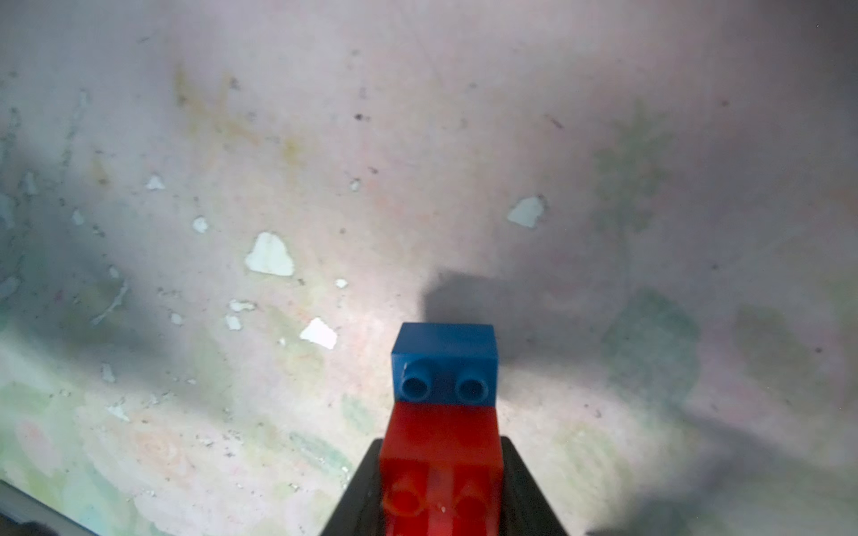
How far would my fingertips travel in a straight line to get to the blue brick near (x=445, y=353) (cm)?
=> 2.9 centimeters
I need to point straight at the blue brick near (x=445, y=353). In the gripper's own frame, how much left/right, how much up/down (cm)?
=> 0.4 centimeters right; 2.7 centimeters up
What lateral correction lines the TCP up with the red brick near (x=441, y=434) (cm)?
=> 0.2 centimeters right
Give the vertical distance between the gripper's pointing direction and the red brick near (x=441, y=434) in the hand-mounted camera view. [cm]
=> 1.3 centimeters up
